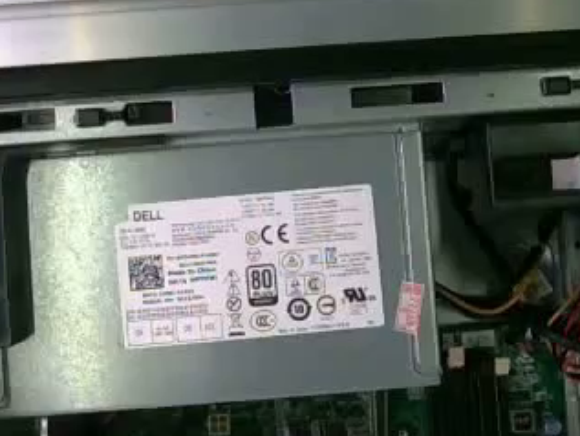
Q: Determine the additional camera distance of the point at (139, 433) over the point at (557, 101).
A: 143 mm
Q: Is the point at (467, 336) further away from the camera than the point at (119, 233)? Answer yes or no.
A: Yes
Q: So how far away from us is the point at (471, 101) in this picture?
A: 210 mm
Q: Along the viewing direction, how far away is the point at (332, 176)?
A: 218 mm
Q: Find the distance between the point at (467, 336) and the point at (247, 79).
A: 209 mm
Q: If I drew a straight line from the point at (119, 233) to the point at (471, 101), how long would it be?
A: 110 mm
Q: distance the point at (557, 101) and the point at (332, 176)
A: 69 mm
